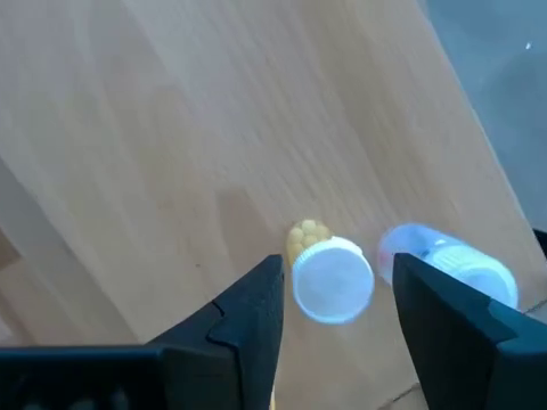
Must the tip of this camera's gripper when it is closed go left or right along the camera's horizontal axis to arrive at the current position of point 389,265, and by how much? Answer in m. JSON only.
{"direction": "right", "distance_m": 0.035}

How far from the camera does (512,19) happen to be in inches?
43.64

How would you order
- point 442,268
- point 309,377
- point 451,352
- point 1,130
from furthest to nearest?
1. point 309,377
2. point 1,130
3. point 442,268
4. point 451,352

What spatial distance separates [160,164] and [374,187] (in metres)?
0.100

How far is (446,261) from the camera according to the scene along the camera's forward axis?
0.125 m

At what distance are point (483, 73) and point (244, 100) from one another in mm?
1236

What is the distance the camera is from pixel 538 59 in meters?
1.130

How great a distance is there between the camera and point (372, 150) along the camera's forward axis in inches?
6.83

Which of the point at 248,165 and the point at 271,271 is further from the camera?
the point at 248,165

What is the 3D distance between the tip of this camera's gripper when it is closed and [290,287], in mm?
75

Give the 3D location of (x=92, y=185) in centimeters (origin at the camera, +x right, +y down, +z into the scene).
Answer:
(-7.9, -0.9, 17.0)

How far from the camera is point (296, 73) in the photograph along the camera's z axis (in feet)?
0.552

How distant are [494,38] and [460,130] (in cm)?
122.7

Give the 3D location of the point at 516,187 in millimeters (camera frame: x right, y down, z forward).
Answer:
(829, -60, 1176)

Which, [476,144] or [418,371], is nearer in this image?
[418,371]

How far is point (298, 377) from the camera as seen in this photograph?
18.6 cm

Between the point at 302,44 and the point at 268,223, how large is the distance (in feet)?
0.275

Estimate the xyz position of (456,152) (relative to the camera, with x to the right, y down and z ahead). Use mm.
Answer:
(91, -26, 174)

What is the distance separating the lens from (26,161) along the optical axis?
6.59 inches

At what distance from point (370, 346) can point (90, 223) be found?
14.7 centimetres

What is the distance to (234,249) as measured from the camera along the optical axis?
176 mm

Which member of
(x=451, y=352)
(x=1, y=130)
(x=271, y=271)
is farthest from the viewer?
(x=1, y=130)

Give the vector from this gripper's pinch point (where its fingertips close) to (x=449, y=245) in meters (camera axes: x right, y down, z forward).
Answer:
(0.046, -0.003, 0.028)

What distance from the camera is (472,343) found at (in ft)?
0.204

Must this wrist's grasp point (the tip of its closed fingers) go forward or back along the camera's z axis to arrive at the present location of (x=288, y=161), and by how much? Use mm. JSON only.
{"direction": "forward", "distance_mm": 65}

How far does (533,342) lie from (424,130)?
0.136m

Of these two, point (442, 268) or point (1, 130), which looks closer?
point (442, 268)
